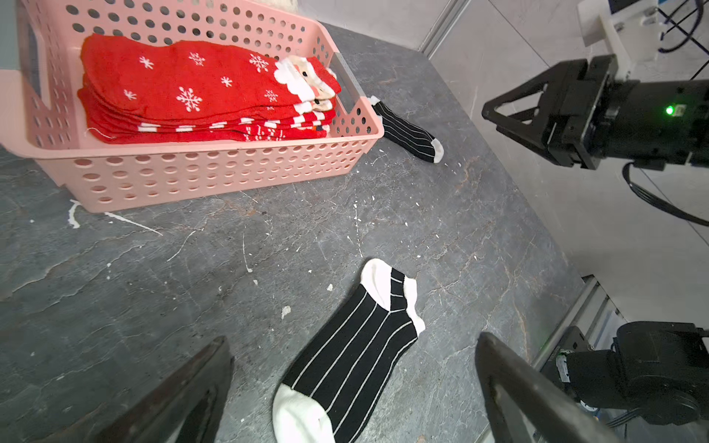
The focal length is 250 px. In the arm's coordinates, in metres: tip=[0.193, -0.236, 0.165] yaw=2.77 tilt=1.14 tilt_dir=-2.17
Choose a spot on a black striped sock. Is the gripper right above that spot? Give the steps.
Black striped sock: pixel (338, 375)
Where the gripper would land: (271, 378)
Error right in the image ≈ 0.058 m
Error up in the image ≈ 0.002 m
Image right, in the arm's axes = (cos(yaw), sin(yaw)) = (cos(2.77), sin(2.77)) = (-0.932, 0.363)
Image up, in the arm's axes = (-sin(yaw), cos(yaw)) = (-0.363, -0.932)
Move = error right × image right + error up × image up = 0.058 × (-0.932, 0.363) + 0.002 × (-0.363, -0.932) = (-0.055, 0.019) m
Goal = tip + move = (0.193, -0.236) + (-0.055, 0.019) = (0.138, -0.217) m
Distance to move = √((-0.055)² + 0.019²) = 0.058 m
Lined up (within 0.02 m)? 0.058 ≥ 0.02, so no
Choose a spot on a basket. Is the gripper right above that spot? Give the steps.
Basket: pixel (114, 177)
Where the gripper would land: (271, 378)
Error right in the image ≈ -0.143 m
Error up in the image ≈ 0.107 m
Image right, in the arm's axes = (cos(yaw), sin(yaw)) = (cos(2.77), sin(2.77)) = (-0.932, 0.363)
Image up, in the arm's axes = (-sin(yaw), cos(yaw)) = (-0.363, -0.932)
Move = error right × image right + error up × image up = -0.143 × (-0.932, 0.363) + 0.107 × (-0.363, -0.932) = (0.094, -0.152) m
Goal = tip + move = (0.193, -0.236) + (0.094, -0.152) = (0.287, -0.388) m
Distance to move = √(0.094² + (-0.152)²) = 0.179 m
Lined up (within 0.02 m)? 0.179 ≥ 0.02, so no
